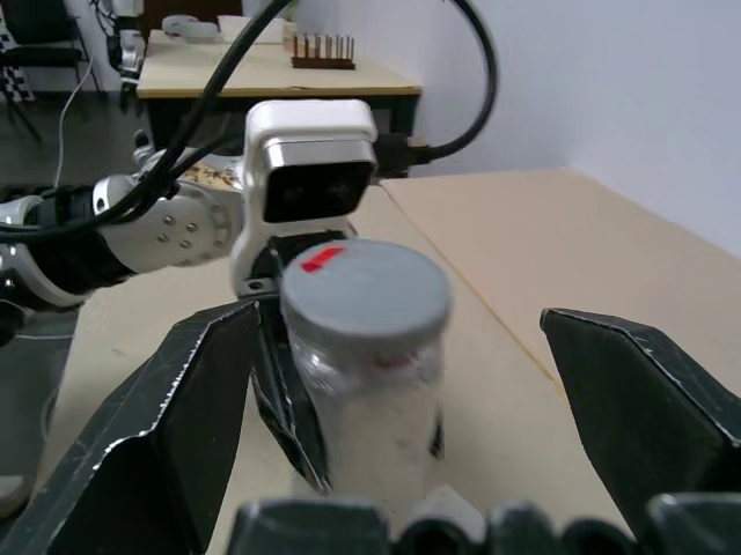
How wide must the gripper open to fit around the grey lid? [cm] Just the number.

4.4

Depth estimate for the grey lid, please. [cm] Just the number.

11.9

